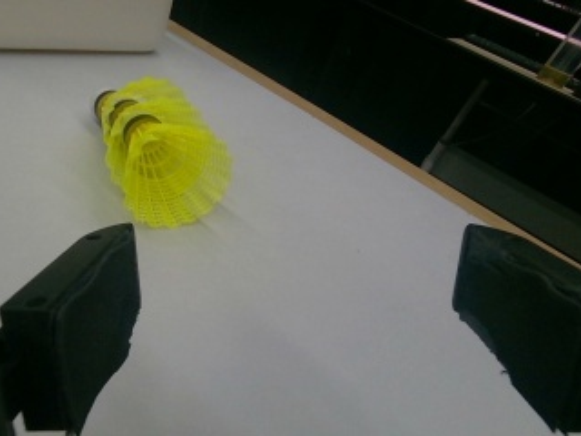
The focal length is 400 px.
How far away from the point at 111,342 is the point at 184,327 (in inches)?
4.24

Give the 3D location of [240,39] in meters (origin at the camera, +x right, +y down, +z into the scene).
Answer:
(-0.199, -0.706, 1.544)

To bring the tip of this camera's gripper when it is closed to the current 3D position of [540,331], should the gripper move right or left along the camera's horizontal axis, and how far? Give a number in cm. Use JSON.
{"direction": "right", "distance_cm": 4.5}

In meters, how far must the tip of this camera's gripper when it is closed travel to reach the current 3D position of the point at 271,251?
0.14

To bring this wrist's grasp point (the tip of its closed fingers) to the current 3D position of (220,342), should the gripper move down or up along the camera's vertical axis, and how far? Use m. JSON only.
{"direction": "down", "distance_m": 0.052}

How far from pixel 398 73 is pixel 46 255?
5.363 ft

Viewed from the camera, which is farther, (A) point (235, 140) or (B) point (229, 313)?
(A) point (235, 140)

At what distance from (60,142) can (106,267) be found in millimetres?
221

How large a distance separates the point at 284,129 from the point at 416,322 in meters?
0.24

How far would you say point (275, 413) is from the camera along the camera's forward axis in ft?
0.55

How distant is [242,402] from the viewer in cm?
16.4

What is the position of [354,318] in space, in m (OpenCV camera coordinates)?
(0.036, 0.058, 0.229)

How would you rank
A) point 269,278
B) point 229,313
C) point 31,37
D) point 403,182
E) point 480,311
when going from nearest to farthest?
point 480,311 → point 229,313 → point 269,278 → point 31,37 → point 403,182

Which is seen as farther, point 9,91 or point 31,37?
point 31,37

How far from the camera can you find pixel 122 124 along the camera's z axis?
0.23m

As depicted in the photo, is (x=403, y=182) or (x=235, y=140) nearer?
(x=235, y=140)

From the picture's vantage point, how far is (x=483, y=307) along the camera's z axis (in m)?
0.09

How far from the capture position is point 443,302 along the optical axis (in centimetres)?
27.5

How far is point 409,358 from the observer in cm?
22.1

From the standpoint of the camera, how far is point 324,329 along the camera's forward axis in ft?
0.70

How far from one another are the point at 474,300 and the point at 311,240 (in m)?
0.18

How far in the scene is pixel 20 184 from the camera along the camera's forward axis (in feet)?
0.69

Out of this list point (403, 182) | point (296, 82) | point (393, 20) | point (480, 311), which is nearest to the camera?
point (480, 311)

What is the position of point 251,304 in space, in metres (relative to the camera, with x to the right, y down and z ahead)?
(-0.021, 0.046, 0.208)

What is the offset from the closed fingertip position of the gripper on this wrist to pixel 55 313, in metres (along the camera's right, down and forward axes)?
(-0.037, 0.008, -0.054)

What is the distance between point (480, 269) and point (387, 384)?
0.436 ft

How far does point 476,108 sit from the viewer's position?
1567 mm
